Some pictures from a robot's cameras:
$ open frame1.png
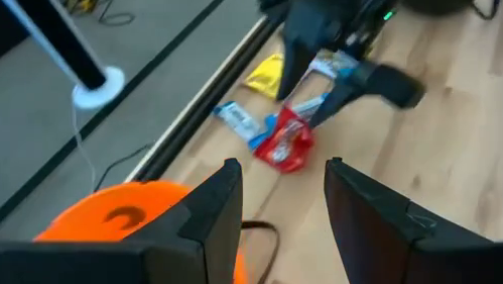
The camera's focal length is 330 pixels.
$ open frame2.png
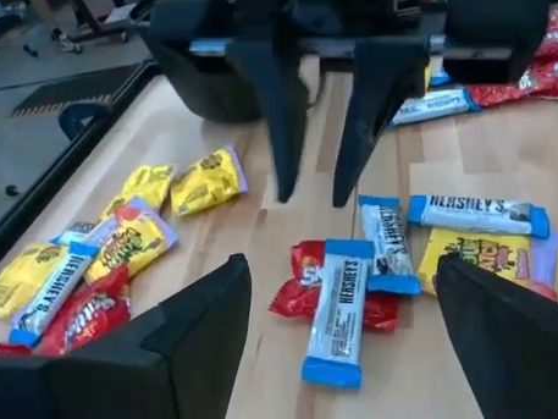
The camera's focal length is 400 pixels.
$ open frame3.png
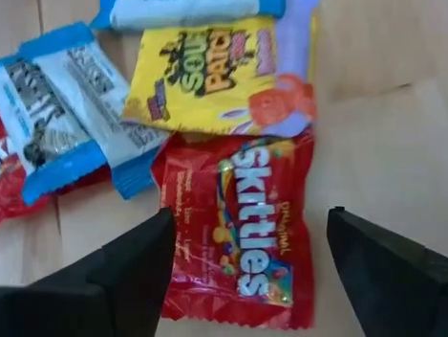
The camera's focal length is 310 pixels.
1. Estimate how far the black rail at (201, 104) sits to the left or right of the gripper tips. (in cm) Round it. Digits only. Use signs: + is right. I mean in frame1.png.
-9
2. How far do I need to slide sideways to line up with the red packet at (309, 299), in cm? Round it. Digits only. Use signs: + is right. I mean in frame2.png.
-1
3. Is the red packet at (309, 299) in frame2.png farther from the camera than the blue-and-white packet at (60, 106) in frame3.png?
yes
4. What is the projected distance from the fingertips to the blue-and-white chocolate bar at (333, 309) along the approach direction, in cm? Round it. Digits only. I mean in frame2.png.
11
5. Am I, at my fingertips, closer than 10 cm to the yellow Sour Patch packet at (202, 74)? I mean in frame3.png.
yes
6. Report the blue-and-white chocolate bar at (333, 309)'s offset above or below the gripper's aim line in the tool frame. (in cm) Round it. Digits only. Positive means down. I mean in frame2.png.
9
